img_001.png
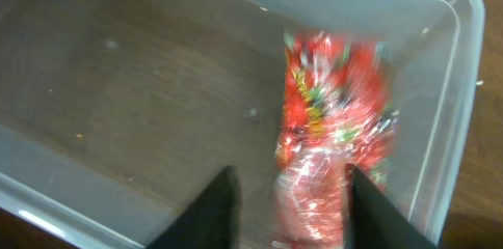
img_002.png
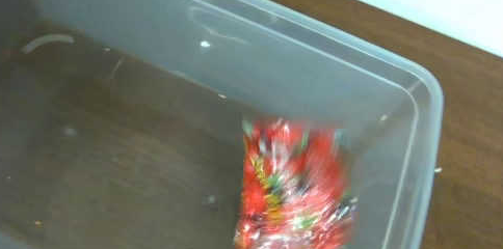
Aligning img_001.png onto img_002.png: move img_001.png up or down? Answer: down
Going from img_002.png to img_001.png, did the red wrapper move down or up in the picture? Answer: up
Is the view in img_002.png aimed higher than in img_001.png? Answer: yes
